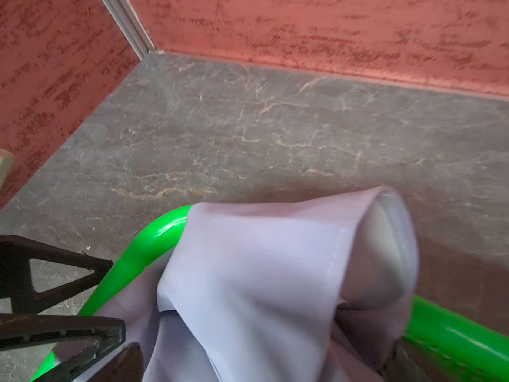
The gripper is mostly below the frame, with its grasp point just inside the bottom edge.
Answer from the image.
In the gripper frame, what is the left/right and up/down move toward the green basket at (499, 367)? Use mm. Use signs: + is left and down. -125, 38
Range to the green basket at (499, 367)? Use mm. 132
